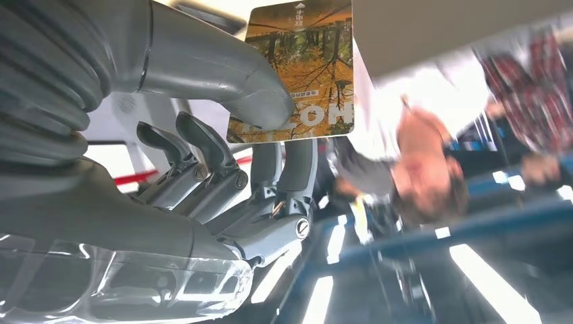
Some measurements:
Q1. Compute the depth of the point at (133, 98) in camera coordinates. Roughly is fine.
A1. 127 cm

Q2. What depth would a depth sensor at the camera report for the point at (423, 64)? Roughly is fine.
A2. 26 cm

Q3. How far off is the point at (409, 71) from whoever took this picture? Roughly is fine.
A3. 26 cm

